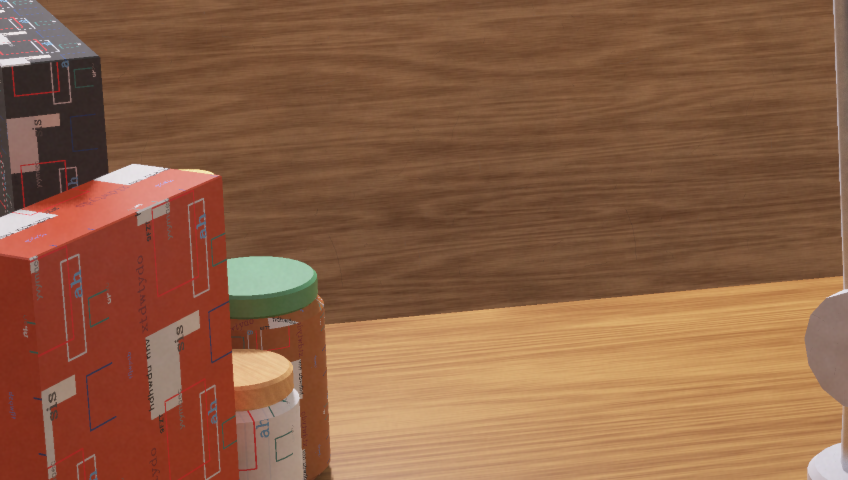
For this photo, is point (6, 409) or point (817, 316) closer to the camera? That would be point (6, 409).
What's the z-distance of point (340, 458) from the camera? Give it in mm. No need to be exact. The camera is 1332 mm from point (340, 458).
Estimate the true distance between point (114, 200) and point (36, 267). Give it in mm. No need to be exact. Roughly 93 mm.
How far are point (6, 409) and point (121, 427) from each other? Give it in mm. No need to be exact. 68 mm
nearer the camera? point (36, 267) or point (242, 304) Point (36, 267) is nearer the lens.
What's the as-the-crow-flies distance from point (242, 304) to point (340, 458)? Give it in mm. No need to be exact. I'd say 144 mm.
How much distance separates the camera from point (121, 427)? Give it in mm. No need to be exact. Roughly 1061 mm.
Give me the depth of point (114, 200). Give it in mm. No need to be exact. I'd estimate 1071 mm.
